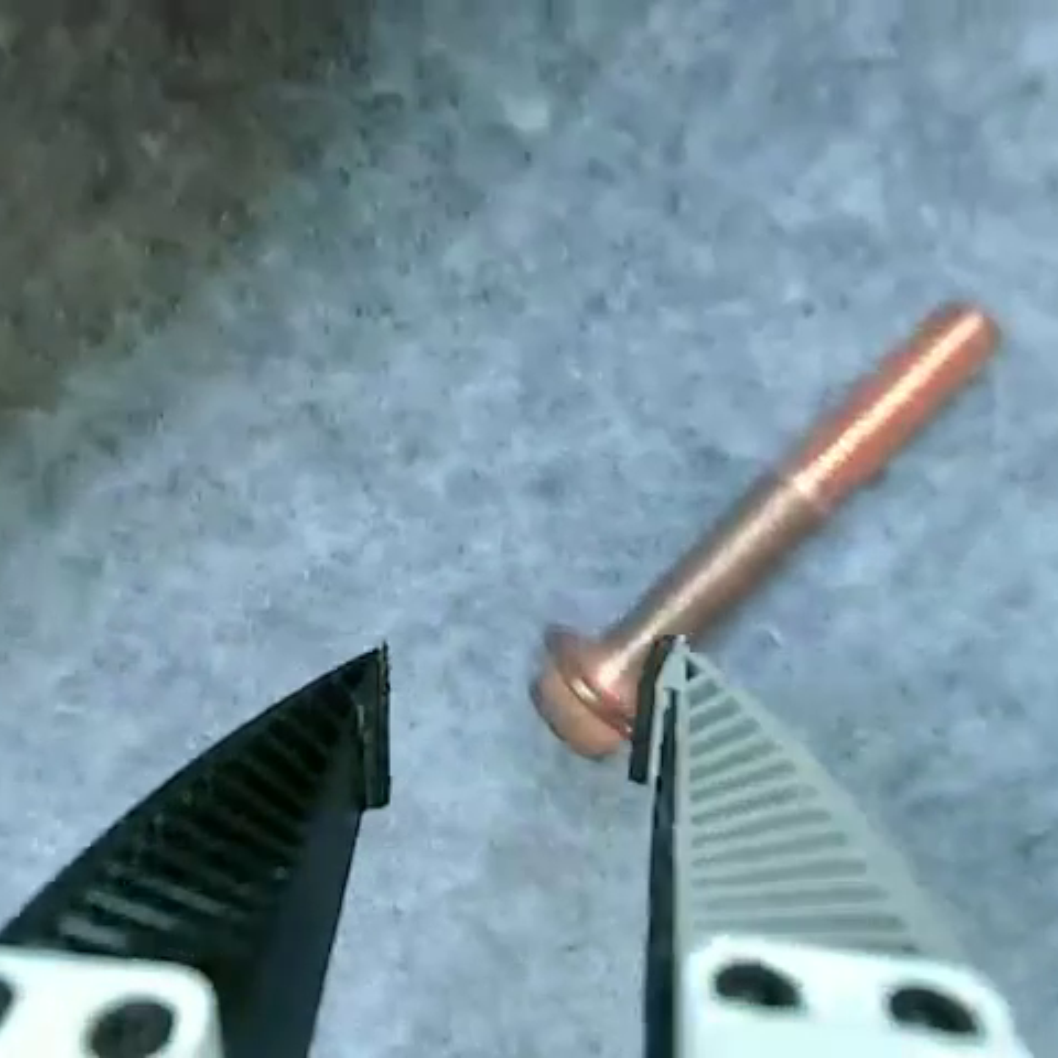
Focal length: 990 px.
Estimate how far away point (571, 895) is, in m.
0.16
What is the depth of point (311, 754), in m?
0.11
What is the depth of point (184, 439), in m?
0.13
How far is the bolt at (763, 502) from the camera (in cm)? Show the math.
Physical size ≈ 7.7 cm
Opposite edges: (549, 725), (956, 303)
Size in the image = √((956 − 549)² + (725 − 303)²) = 586 px
Depth = focal length × physical size / size in the image = 990 × 7.7 / 586 = 13.0 cm
